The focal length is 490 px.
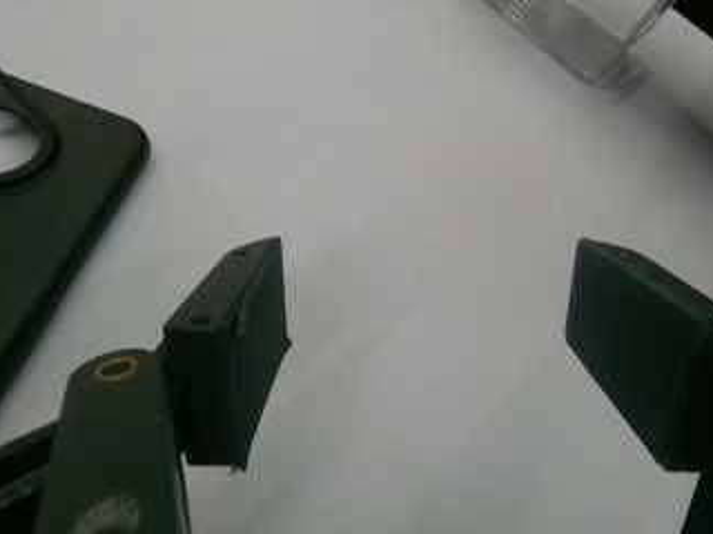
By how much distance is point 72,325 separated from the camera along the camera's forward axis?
15.2 cm

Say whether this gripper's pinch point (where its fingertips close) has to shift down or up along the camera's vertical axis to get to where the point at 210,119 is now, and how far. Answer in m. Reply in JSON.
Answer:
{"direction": "up", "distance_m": 0.066}

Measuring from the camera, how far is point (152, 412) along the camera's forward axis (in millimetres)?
62

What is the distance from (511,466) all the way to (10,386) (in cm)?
16.1

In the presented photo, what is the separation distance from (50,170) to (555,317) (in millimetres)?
206

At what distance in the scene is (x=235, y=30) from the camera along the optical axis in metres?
0.24

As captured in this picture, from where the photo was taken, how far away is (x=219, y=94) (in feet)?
0.72

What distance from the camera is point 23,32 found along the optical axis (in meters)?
0.20

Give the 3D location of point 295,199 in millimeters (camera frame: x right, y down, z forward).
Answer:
(-25, -28, 203)

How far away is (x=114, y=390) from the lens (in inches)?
2.61

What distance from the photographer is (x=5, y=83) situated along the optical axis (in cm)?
17.4

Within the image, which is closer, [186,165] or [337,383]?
[337,383]

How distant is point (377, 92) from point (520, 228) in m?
0.10

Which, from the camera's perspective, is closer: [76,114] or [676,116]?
[76,114]

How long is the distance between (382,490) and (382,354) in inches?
1.82

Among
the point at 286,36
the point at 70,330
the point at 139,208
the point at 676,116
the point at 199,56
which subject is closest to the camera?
the point at 70,330

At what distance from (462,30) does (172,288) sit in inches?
10.03

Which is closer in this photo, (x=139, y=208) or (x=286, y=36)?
(x=139, y=208)

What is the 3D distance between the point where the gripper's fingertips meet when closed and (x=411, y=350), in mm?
79

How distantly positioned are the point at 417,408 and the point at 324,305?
0.05m

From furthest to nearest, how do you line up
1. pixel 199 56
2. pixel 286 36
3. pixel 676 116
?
pixel 676 116
pixel 286 36
pixel 199 56

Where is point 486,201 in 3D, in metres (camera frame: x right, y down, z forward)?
(0.065, -0.033, 0.238)

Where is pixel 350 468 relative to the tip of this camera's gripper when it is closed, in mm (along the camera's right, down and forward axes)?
(-17, 63, 45)

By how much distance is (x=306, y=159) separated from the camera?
0.707 ft

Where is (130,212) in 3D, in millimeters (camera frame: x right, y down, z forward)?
(-81, -20, 177)

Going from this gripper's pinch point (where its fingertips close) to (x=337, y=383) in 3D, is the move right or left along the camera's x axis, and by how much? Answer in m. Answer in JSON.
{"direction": "left", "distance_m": 0.022}

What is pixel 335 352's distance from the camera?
6.84 inches
